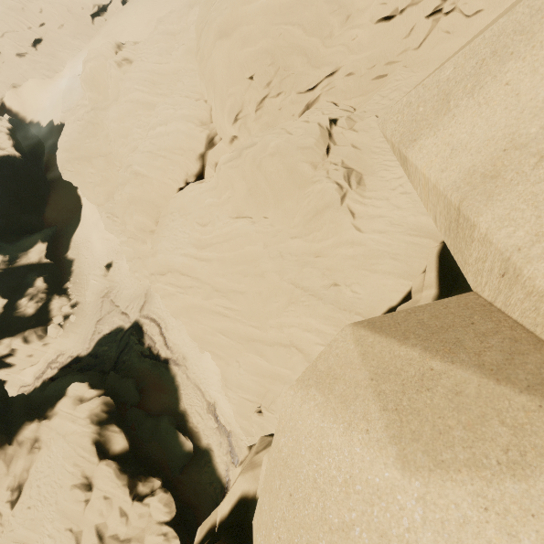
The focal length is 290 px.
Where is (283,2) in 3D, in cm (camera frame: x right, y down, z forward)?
(60, -1440, 1598)

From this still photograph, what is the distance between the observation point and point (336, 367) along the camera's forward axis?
118 cm

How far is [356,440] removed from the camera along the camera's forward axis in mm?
876

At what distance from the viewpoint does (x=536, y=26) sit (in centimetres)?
76

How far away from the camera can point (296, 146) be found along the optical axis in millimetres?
13229

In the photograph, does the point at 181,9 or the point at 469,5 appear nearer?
the point at 469,5

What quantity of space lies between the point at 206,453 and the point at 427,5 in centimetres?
3069

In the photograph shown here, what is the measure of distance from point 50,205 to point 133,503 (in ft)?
162

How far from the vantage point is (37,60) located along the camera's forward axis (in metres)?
65.4

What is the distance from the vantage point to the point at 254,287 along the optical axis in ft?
56.1

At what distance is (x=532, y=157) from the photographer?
2.42 feet

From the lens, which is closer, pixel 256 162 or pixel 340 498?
pixel 340 498

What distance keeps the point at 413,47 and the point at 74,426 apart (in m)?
33.1

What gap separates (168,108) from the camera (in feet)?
75.3

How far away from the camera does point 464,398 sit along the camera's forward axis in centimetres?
77

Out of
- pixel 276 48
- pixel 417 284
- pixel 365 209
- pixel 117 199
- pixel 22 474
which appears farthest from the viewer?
pixel 117 199

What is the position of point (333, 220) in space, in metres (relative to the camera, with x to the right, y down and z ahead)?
(2.60, -2.18, 12.67)

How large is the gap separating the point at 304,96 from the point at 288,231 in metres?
9.12

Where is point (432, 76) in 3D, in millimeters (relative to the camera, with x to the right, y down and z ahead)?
(558, -680, 1050)

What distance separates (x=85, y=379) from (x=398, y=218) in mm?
32761

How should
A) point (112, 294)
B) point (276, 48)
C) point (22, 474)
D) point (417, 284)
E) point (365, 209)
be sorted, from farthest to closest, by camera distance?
point (112, 294) > point (22, 474) > point (276, 48) > point (365, 209) > point (417, 284)

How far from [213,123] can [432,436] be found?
85.0 ft

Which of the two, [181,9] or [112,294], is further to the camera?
[112,294]
